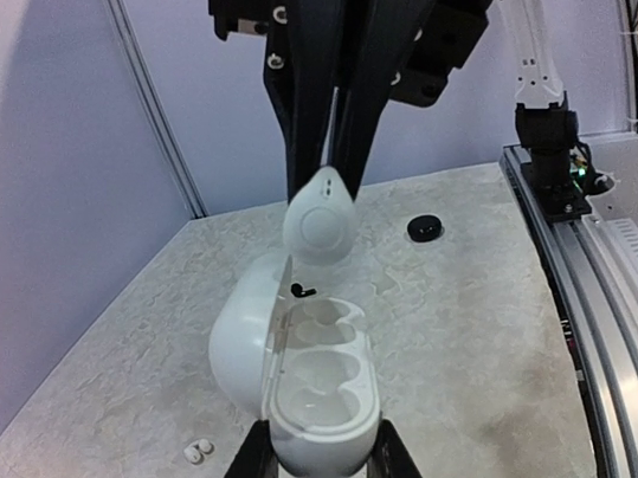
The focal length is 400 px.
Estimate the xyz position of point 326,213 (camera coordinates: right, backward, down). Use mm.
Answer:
(1, -82, -5)

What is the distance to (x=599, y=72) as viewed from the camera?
1.965 ft

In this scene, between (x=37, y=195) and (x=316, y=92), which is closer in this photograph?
(x=316, y=92)

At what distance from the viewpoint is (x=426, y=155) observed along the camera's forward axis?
0.782 m

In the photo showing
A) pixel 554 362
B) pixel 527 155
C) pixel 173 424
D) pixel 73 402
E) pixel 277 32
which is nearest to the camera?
pixel 277 32

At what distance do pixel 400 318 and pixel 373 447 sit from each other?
35.3cm

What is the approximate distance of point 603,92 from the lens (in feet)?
2.019

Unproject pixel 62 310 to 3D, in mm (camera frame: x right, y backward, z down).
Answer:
(-444, -593, 126)

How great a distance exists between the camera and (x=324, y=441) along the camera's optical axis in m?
0.071

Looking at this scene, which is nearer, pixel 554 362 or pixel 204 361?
pixel 554 362

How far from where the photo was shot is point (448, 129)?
74.5cm

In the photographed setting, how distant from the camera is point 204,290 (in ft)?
2.013

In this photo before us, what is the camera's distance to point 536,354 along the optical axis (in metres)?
0.316

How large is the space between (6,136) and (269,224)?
0.512m

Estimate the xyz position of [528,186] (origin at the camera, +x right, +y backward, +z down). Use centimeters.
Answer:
(32.7, -56.7, -8.1)

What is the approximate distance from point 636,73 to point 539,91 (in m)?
0.370

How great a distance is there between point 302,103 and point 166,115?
0.922 m

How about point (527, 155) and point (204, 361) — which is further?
point (527, 155)

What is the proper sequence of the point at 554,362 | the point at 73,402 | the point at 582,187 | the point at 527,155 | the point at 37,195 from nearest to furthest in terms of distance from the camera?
the point at 554,362, the point at 73,402, the point at 582,187, the point at 37,195, the point at 527,155

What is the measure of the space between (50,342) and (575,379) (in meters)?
0.723

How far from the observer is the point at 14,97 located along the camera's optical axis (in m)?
0.530

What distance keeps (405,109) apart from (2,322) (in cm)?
80.7

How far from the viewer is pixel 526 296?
0.385 metres
